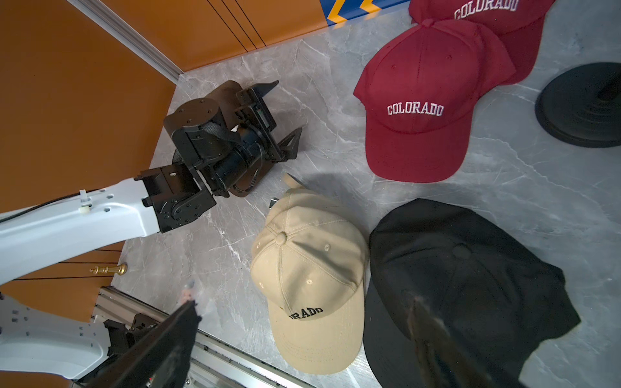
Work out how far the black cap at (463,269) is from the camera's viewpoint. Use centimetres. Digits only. 22.2
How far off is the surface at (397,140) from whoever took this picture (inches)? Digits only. 14.5
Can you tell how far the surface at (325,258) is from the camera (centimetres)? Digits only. 28.8
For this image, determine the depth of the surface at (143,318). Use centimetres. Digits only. 54.6
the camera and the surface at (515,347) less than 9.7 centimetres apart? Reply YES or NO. NO
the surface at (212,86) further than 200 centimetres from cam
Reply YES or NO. NO
